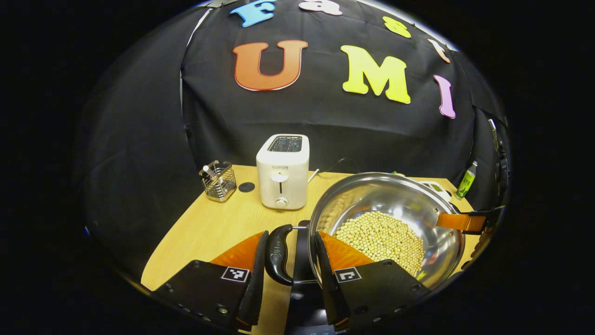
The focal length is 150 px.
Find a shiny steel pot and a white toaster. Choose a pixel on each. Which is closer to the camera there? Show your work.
Shiny steel pot: pixel (389, 193), depth: about 22.6 cm
White toaster: pixel (284, 152), depth: about 31.1 cm
Compare the depths: 22.6 < 31.1
Closer: shiny steel pot
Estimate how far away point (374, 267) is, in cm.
6.2
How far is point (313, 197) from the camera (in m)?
0.413
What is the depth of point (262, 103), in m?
0.487
